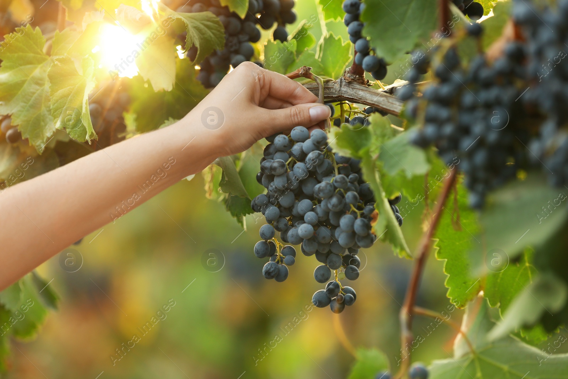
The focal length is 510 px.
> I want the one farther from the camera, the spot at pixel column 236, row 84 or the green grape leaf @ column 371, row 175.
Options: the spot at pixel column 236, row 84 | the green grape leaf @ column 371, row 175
the spot at pixel column 236, row 84
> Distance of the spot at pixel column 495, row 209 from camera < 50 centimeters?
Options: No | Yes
Yes
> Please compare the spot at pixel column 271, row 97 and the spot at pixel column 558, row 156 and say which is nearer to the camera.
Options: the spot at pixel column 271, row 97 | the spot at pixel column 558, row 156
the spot at pixel column 558, row 156
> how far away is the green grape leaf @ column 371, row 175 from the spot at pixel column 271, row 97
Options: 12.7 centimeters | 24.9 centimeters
24.9 centimeters
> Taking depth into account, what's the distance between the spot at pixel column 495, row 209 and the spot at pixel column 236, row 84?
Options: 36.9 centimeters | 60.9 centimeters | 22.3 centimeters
36.9 centimeters
